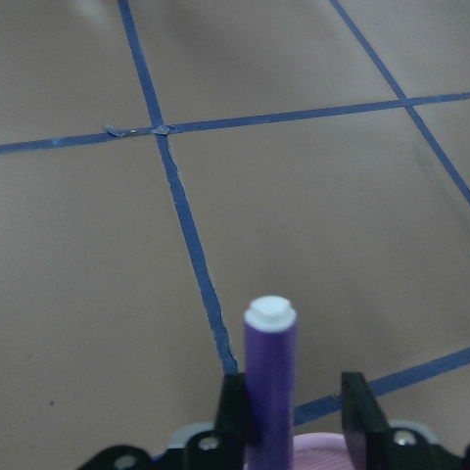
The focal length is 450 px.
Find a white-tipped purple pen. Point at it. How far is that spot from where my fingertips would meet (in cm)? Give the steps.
Where the fingertips would meet: pixel (293, 399), depth ≈ 16.0 cm
White-tipped purple pen: pixel (269, 317), depth ≈ 13.0 cm
Forward = object depth - fingertip depth = 13.0 - 16.0 = -3.0 cm
Right of the fingertips ≈ -0.9 cm
Down from the fingertips ≈ -3.4 cm
Total distance = √(forward² + right² + down²) = √((-3.0)² + (-0.9)² + (-3.4)²) = 4.6 cm
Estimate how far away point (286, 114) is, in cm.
40.7
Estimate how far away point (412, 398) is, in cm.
28.6
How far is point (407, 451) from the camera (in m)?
0.107
